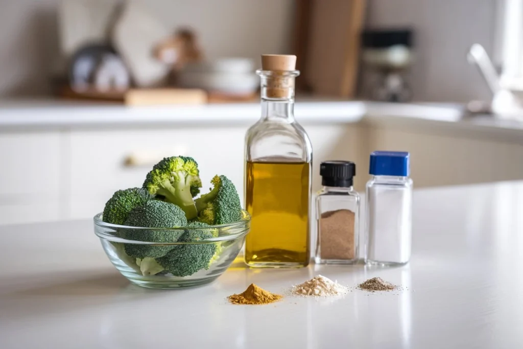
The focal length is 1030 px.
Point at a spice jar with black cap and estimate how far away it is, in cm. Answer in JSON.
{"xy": [336, 214], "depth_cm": 106.1}
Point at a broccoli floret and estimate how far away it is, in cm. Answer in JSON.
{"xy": [153, 220], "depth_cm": 91.6}
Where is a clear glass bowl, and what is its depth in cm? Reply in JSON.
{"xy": [173, 253], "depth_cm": 92.0}
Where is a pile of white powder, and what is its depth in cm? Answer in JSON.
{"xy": [319, 287], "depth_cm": 95.0}
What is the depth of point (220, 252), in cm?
94.8
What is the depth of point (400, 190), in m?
1.051
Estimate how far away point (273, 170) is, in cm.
103.6
